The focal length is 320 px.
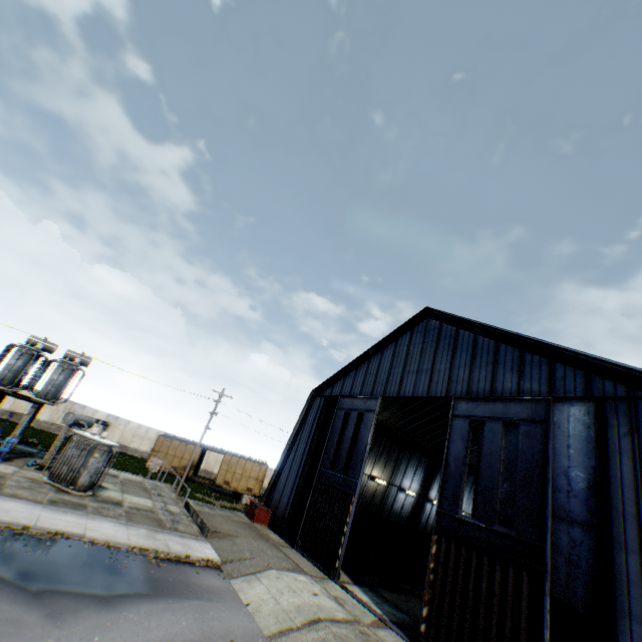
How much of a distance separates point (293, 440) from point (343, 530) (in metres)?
10.3

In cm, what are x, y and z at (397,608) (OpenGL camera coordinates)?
(399, -1495, -1670)

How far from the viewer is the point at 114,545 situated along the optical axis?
1401 cm

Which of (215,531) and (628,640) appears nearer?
(628,640)

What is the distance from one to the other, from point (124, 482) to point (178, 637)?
755 inches

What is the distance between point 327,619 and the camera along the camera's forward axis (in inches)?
495

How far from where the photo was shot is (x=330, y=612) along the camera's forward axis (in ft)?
43.6

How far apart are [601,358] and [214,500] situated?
32522mm

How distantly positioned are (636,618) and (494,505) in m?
4.56

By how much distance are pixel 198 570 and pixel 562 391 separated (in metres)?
17.8

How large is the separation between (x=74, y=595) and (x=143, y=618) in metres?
2.23

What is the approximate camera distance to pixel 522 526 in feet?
39.7

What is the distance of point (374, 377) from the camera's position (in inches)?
926

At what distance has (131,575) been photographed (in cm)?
1220

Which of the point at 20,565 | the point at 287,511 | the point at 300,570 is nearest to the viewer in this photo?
the point at 20,565

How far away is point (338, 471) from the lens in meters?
21.5

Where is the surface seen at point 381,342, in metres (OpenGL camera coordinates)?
(4.65, -1.65, -24.59)

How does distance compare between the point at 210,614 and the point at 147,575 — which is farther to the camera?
the point at 147,575

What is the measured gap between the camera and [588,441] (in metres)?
11.9

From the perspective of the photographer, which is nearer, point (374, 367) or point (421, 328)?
point (421, 328)

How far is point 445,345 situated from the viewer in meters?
19.6

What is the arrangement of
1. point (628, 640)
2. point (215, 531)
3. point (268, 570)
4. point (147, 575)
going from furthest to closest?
point (215, 531) → point (268, 570) → point (147, 575) → point (628, 640)

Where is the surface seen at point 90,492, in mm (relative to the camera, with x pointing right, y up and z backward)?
(-13279, -9865, -18516)
